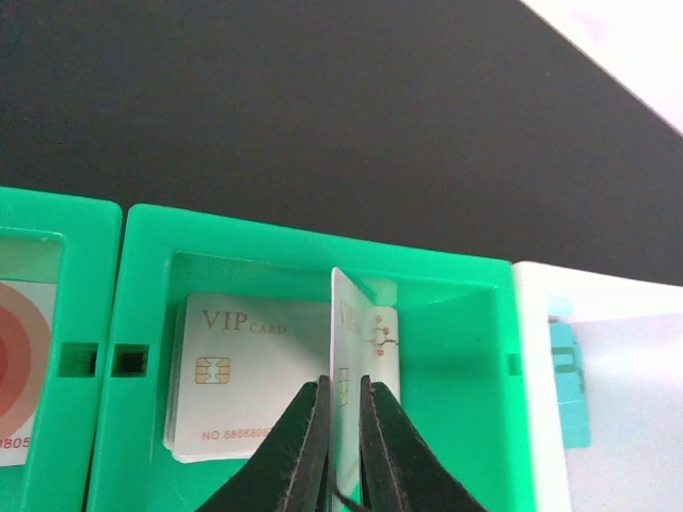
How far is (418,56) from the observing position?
0.267 meters

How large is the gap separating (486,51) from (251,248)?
27.5 cm

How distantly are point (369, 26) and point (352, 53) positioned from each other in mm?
28

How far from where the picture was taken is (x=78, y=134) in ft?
0.546

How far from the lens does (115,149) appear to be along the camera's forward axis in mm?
171

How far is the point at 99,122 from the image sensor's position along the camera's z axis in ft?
0.562

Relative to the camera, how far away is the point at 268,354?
0.498 feet

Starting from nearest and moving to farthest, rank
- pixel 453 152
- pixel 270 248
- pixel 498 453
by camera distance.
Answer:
1. pixel 270 248
2. pixel 498 453
3. pixel 453 152

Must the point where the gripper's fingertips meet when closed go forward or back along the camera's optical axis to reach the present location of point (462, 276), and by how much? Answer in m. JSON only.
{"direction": "forward", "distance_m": 0.038}

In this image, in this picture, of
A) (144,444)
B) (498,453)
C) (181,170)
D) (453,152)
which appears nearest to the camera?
(144,444)

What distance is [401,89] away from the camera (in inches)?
9.95

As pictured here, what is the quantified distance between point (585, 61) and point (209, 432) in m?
0.405

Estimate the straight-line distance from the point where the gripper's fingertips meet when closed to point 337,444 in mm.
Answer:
14

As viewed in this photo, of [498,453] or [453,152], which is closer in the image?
[498,453]

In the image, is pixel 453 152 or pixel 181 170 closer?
pixel 181 170

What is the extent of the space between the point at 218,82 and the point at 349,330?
0.150 m

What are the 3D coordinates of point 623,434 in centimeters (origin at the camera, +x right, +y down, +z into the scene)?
(14.3, 8.9, 21.0)

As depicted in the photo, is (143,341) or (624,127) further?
(624,127)

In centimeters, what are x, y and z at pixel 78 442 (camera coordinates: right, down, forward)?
(-5.1, 3.6, 8.1)

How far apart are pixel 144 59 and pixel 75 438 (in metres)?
0.167

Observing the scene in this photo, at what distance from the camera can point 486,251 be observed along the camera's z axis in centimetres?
25.0

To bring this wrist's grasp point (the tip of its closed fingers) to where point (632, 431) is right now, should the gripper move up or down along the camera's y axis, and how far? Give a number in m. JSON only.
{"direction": "down", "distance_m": 0.053}

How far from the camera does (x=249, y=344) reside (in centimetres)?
14.9

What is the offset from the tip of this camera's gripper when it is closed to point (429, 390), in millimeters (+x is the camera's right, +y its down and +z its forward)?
(33, 18, 67)

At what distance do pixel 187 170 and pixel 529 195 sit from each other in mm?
218

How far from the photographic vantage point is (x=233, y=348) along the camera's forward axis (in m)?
0.147

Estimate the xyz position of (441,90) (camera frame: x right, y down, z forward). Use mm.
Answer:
(63, -109, 268)
